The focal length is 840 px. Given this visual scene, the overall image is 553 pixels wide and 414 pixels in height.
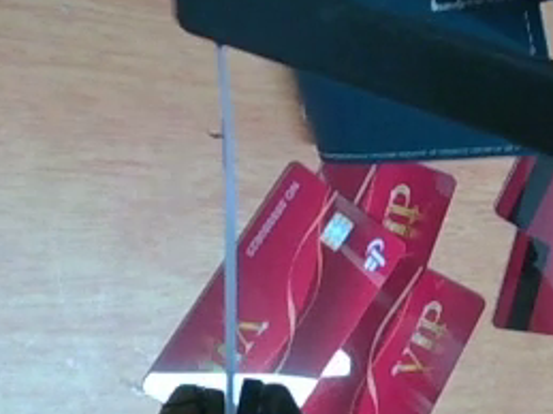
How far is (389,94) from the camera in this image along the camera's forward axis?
10.0 cm

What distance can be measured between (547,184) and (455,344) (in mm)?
67

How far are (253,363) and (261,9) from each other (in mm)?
189

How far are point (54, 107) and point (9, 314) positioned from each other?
6.1 centimetres

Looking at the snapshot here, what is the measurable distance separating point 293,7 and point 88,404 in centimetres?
18.5

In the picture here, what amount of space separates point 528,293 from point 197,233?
136 millimetres

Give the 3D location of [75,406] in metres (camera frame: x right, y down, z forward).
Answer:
(-0.061, 0.060, 0.254)

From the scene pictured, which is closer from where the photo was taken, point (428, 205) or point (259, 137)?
point (259, 137)

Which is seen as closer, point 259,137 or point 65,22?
point 65,22

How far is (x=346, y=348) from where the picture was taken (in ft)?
0.96

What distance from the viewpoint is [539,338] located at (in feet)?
1.09

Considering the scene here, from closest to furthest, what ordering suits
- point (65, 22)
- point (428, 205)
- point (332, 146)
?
point (65, 22) < point (332, 146) < point (428, 205)

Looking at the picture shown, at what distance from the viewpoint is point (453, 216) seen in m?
0.30

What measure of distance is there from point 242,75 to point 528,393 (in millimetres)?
177

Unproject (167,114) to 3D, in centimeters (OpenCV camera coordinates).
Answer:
(-3.2, -2.7, 24.3)

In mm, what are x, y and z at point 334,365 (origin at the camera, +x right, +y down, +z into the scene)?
(19, 53, 291)

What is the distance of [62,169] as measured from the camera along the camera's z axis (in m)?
0.23

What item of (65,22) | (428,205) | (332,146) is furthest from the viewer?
(428,205)

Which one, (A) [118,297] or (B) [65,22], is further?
(A) [118,297]

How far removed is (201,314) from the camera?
0.26m

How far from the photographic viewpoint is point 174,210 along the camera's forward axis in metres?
0.25

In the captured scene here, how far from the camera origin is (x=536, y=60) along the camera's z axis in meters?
0.09

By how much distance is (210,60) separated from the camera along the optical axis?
24.5cm
